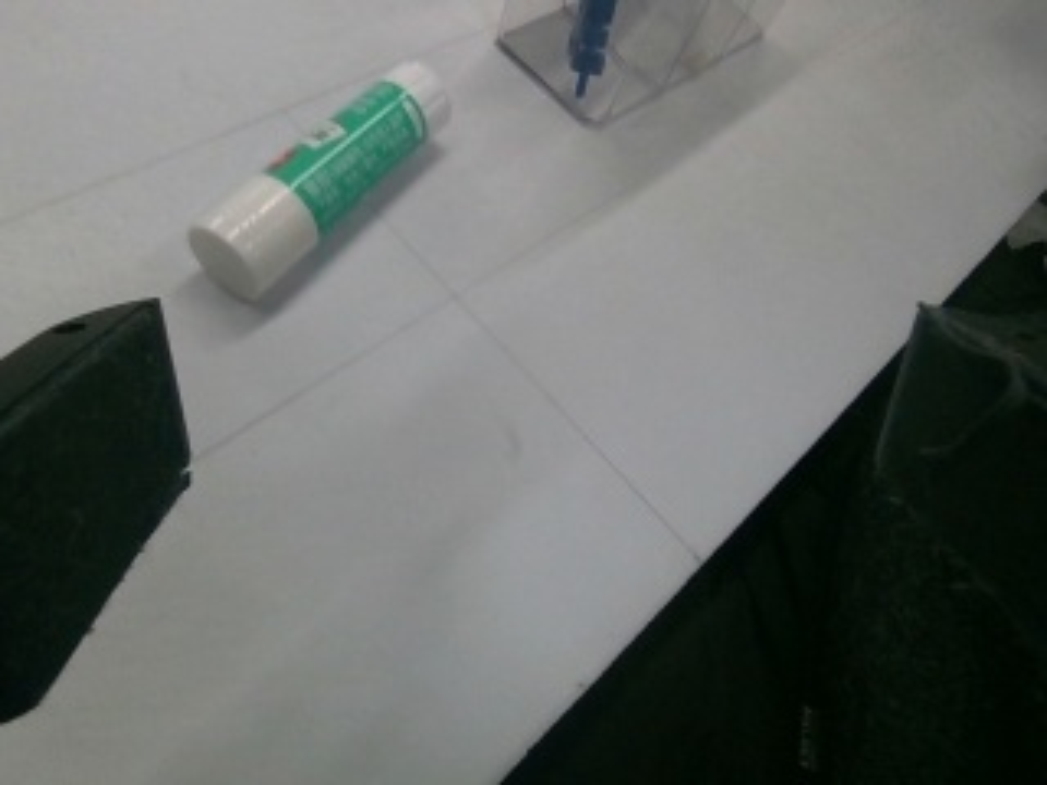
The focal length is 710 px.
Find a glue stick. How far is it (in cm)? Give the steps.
Position in the image: (266, 227)
Endpoints: (297, 145), (348, 209)
Size in pixels = √((348 − 297)² + (209 − 145)²) = 82 px
Physical size ≈ 2.3 cm
Distance = focal length × physical size ÷ size in pixels = 710 × 2.3 ÷ 82 = 19.9 cm
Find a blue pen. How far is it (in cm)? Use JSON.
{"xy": [587, 44], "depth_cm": 25.3}
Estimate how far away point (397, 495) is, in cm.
18.9
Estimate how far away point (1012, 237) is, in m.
0.385
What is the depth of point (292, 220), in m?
0.196
